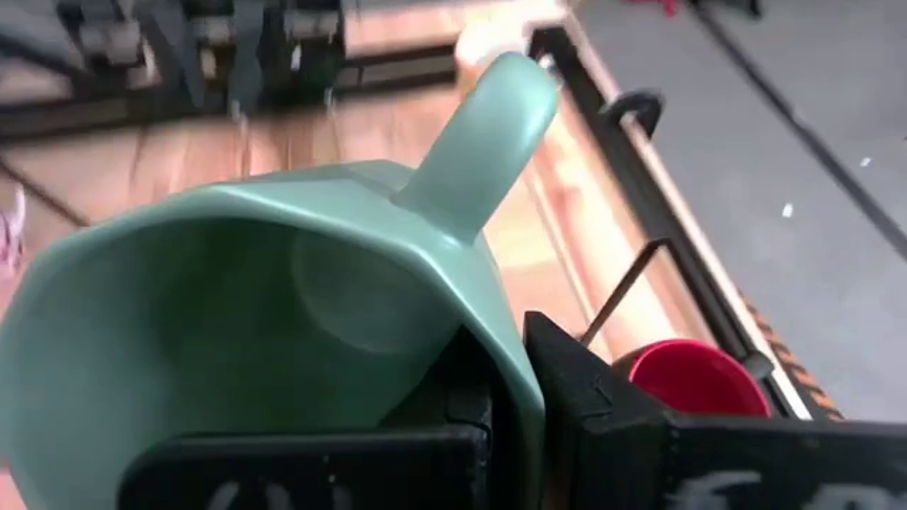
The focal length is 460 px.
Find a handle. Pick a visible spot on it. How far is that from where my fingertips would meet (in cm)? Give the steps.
Where the fingertips would meet: at (505, 336), depth ≈ 10.9 cm
Handle: at (489, 119), depth ≈ 9.1 cm
Forward = object depth − fingertip depth = 9.1 − 10.9 = -1.8 cm
Right of the fingertips ≈ -0.5 cm
Down from the fingertips ≈ -4.6 cm
Distance = √(forward² + right² + down²) = √((-1.8)² + (-0.5)² + (-4.6)²) = 5.0 cm
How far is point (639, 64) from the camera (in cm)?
201.0
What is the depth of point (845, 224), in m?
1.58
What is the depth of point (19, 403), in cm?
7.7
